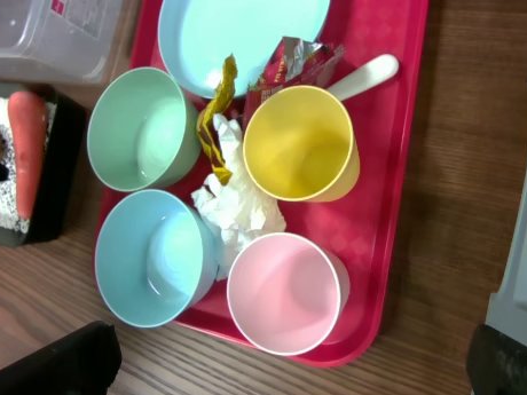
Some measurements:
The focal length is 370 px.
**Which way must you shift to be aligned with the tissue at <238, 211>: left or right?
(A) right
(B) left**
B

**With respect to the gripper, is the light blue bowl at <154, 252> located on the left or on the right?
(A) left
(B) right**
A

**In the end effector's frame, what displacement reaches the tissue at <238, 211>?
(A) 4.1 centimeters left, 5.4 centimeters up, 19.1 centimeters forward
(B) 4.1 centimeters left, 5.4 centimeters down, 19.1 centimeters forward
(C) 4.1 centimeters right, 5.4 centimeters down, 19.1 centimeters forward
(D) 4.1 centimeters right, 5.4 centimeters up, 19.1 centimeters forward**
B

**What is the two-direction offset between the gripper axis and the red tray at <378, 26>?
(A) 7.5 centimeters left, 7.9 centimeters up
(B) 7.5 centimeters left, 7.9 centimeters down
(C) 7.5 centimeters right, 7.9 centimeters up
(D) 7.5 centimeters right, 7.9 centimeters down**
C

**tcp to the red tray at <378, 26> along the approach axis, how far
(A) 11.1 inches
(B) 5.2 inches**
A

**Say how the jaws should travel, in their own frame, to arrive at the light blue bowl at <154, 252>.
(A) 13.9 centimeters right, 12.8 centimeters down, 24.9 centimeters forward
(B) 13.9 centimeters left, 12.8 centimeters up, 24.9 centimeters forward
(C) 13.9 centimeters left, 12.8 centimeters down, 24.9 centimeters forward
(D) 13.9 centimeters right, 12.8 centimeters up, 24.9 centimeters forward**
C

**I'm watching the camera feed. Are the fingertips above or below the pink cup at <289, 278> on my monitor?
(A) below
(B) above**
A

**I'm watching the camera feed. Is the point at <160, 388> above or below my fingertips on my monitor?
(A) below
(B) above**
A

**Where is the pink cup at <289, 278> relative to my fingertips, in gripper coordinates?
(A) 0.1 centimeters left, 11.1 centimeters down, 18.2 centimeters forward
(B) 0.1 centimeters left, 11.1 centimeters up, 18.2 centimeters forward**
A

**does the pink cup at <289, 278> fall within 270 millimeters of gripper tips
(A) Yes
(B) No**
A

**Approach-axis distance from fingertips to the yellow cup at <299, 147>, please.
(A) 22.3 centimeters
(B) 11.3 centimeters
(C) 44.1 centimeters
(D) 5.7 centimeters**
A

